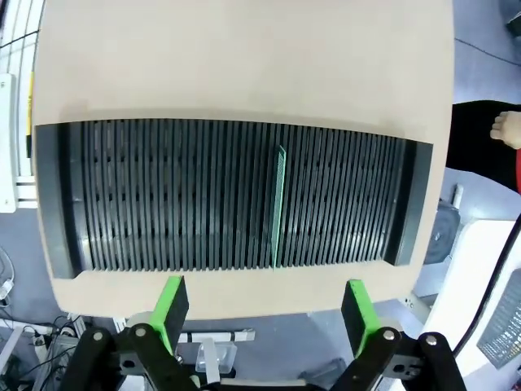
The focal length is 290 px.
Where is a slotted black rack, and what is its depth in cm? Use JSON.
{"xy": [140, 195], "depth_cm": 30.2}
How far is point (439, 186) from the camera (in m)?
0.419
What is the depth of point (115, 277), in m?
0.342
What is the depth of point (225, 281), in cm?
37.8
